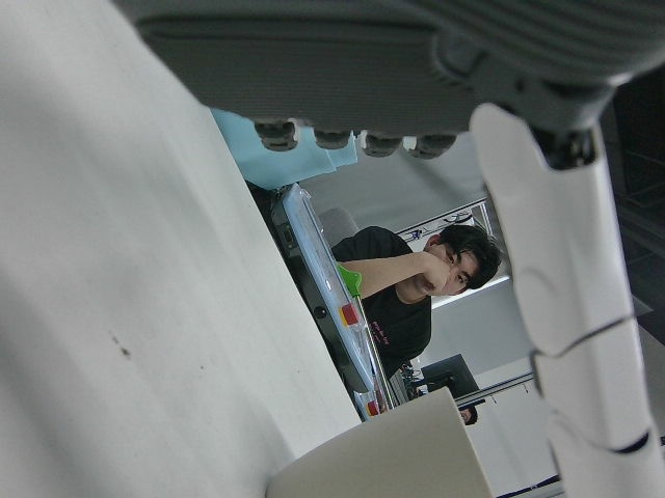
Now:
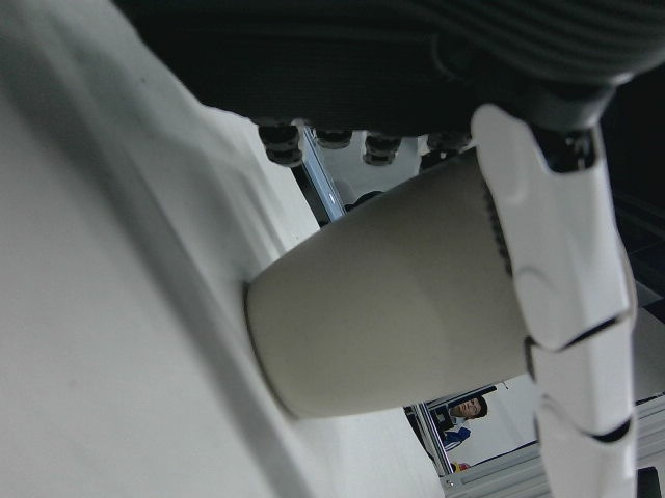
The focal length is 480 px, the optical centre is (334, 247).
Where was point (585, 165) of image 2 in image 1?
on the gripper
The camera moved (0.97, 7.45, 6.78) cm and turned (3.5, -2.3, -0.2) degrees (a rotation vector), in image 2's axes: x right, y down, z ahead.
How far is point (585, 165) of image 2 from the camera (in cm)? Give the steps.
Match in image 1: it moves with the camera, so can't triangulate
Depth: about 7.1 cm
